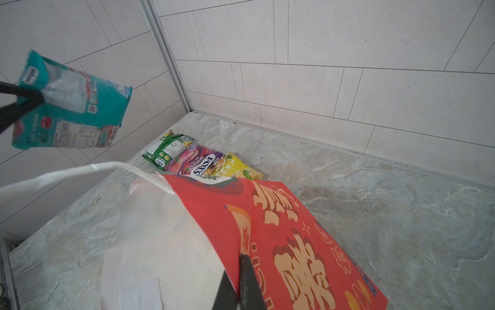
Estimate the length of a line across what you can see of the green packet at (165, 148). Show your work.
Real span ≈ 14.0 cm
Edge pixels: (152, 162), (181, 134)
Apparent span = √((181 − 152)² + (162 − 134)²) = 40 px
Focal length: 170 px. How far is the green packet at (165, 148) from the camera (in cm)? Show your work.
Depth = focal length × real span / apparent span = 170 × 14.0 / 40 = 59.5 cm
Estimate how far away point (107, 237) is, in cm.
45.8
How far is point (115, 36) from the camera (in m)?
0.579
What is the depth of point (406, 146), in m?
0.420
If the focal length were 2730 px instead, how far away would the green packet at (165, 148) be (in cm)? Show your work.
Depth = focal length × real span / apparent span = 2730 × 14.0 / 40 = 955.5 cm
